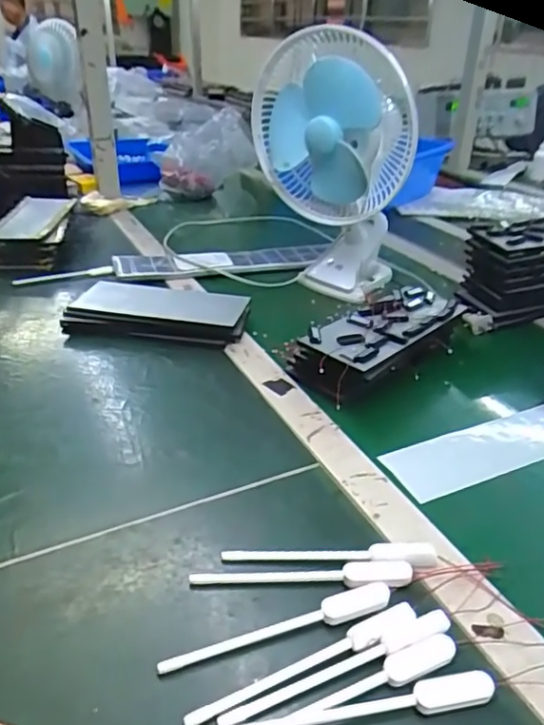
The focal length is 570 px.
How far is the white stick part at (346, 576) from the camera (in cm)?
37.9
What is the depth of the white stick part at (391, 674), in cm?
30.9
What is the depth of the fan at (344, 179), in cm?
74.4
